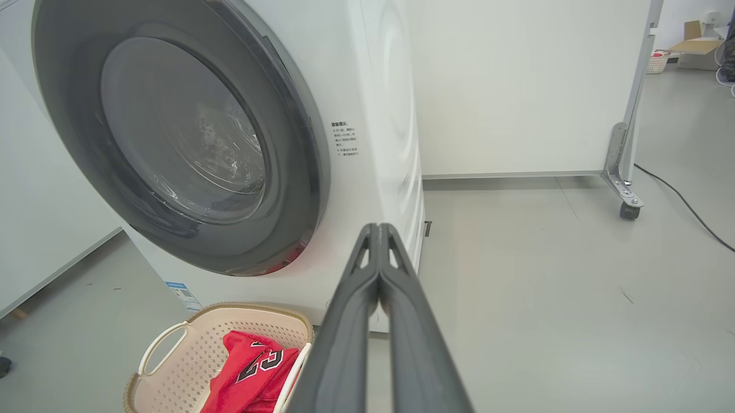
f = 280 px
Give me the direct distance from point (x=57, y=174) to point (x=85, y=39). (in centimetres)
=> around 112.1 centimetres
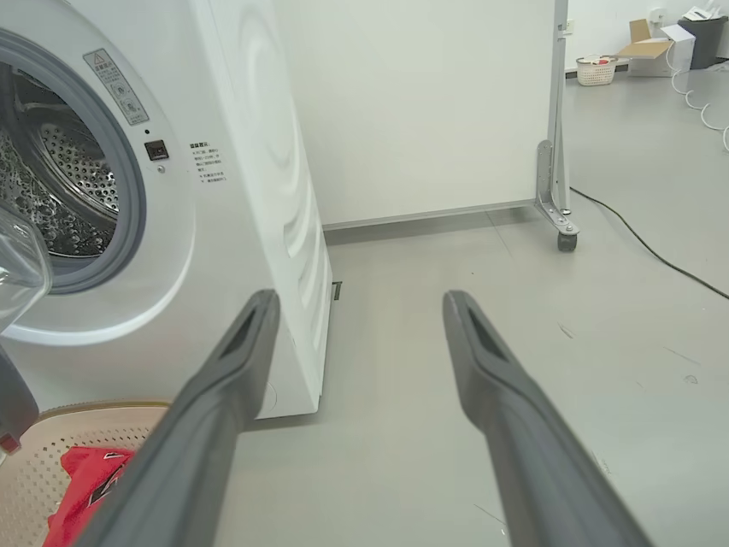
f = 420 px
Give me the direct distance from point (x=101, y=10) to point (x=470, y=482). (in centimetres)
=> around 70.3 centimetres
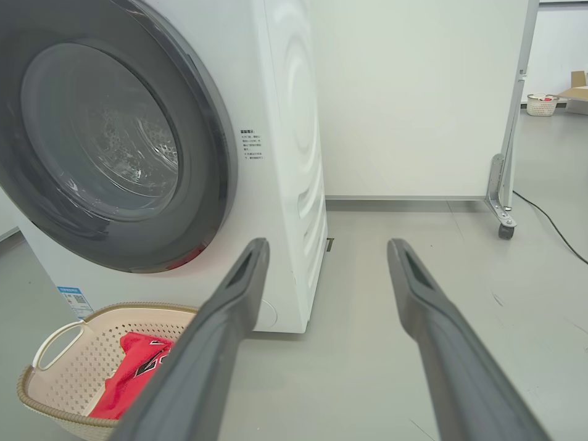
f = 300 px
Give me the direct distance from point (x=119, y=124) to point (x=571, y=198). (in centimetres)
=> around 150.7 centimetres
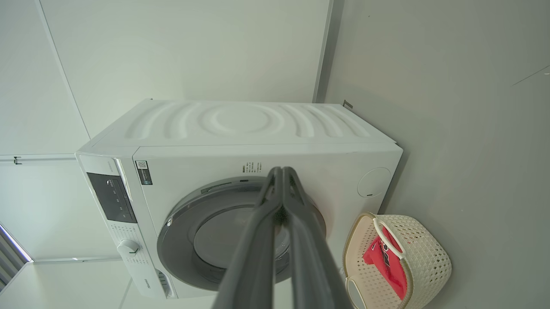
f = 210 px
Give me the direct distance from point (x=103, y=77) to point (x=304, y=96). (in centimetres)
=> around 83.9 centimetres
